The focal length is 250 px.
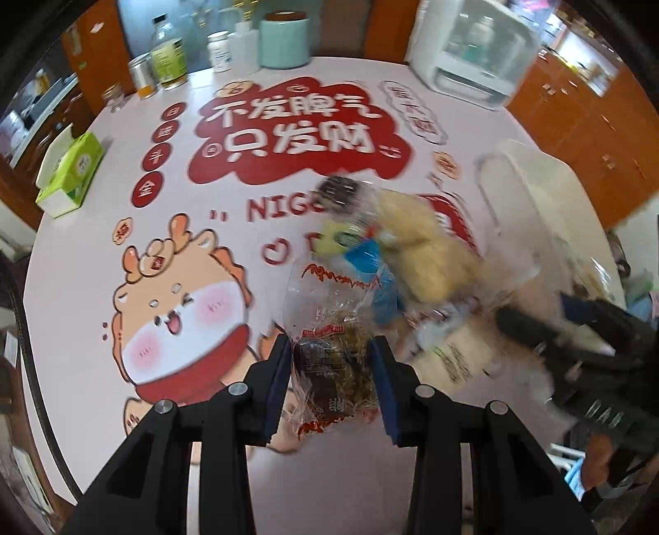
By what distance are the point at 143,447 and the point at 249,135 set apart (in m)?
0.37

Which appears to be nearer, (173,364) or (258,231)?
(173,364)

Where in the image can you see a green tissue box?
(70, 173)

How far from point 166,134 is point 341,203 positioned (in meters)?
0.33

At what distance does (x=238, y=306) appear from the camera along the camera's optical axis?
23.0 centimetres

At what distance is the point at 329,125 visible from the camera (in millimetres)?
330

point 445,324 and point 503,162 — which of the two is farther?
point 503,162

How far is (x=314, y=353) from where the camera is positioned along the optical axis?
4.42 inches

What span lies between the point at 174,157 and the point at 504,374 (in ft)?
1.71

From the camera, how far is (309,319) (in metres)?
0.12

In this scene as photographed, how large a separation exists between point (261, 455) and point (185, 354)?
0.390ft

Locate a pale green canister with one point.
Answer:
(284,41)

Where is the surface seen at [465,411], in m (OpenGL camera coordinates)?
(0.046, -0.044, -0.067)

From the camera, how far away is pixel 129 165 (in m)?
0.28

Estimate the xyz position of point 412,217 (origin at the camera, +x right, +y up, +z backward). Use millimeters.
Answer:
(87, 63, -243)

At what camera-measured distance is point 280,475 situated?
179mm

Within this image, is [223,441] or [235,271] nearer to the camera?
[223,441]

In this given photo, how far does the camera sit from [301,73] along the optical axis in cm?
39.2

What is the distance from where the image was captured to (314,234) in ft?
0.86
